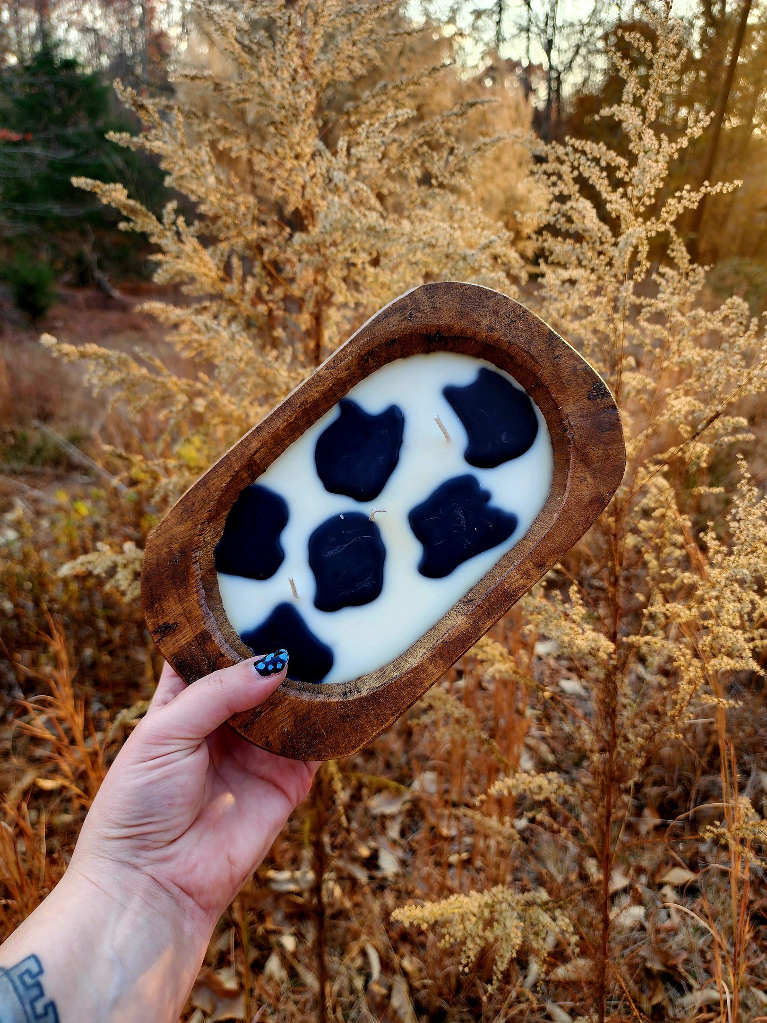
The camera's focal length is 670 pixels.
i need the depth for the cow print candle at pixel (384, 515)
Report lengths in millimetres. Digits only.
286
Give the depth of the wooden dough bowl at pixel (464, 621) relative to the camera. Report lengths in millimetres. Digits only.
272
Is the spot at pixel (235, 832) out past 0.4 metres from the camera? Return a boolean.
false
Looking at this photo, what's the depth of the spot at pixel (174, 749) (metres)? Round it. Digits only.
0.28
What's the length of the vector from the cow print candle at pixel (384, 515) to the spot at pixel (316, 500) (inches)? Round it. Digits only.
1
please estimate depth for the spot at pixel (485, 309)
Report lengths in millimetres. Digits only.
272
